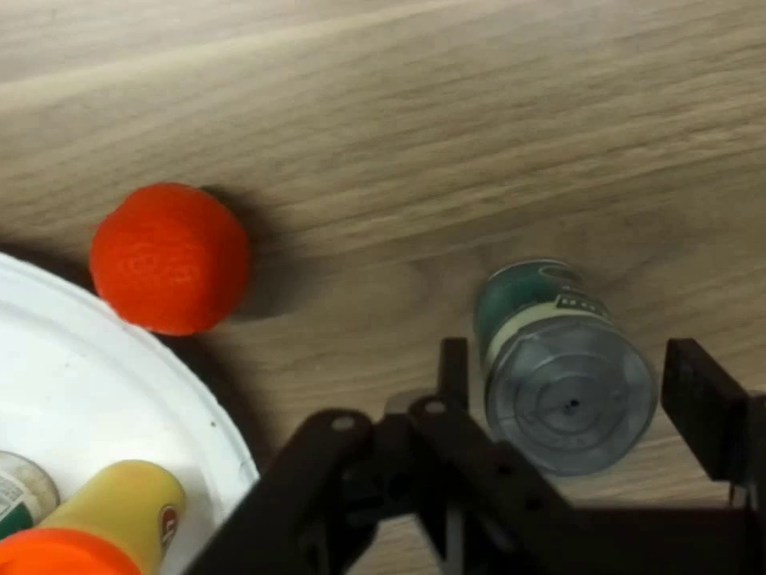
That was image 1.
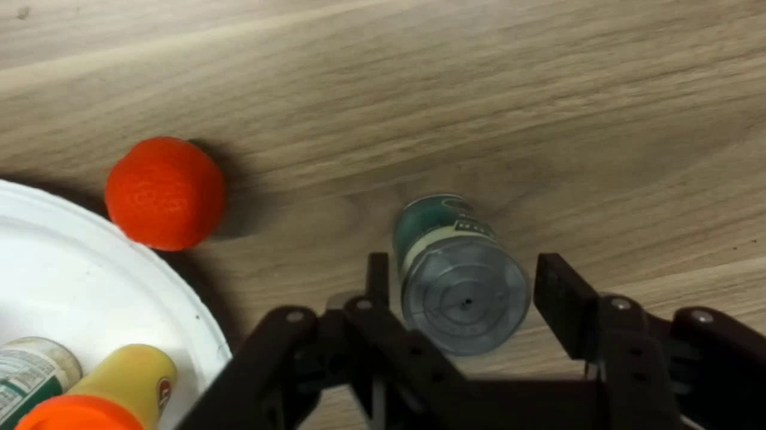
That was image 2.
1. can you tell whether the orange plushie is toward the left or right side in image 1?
Left
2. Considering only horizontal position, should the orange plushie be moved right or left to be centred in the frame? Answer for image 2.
Right
